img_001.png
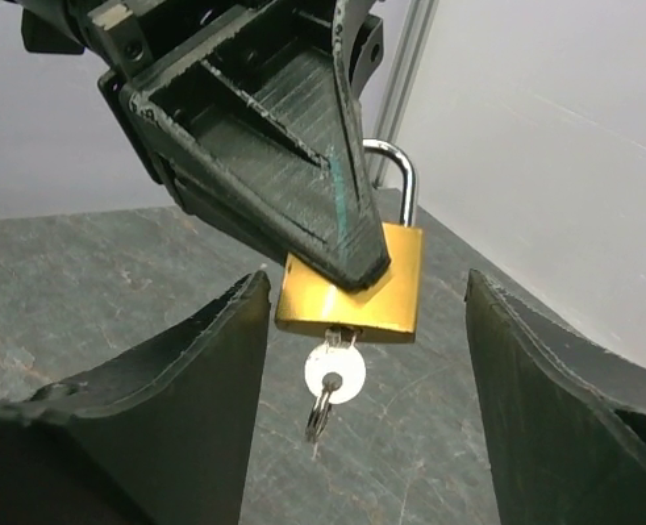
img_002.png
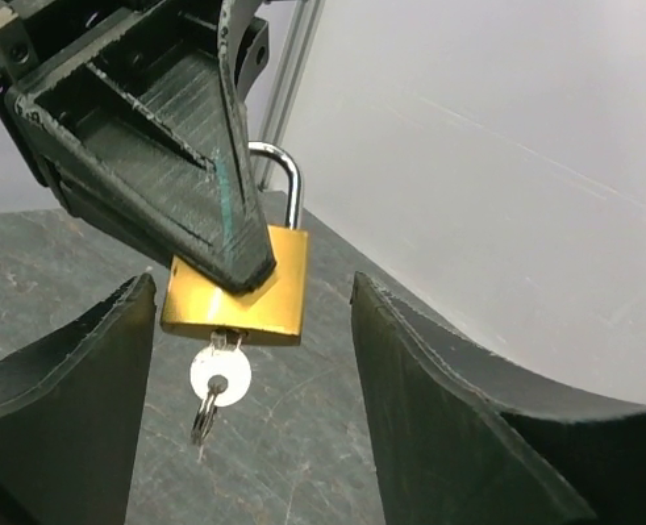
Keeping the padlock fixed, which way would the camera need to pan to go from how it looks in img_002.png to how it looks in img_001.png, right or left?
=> Left
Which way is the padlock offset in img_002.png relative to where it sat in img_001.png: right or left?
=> Left
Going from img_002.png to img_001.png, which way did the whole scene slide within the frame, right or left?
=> Right
